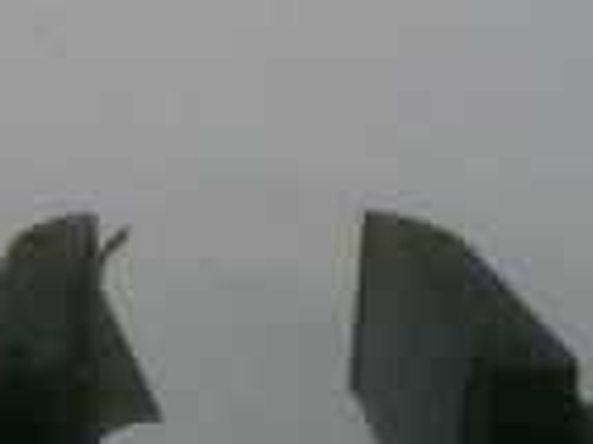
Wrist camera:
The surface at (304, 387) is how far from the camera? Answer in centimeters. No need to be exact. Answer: Looks like 22 cm.
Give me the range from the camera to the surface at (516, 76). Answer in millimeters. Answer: Depth: 285 mm.
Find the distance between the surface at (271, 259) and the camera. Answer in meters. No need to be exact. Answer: 0.24 m from the camera.
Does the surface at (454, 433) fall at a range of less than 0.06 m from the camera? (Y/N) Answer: N
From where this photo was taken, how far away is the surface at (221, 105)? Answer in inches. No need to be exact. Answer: Approximately 11 in.
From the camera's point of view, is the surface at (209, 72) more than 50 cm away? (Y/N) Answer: N
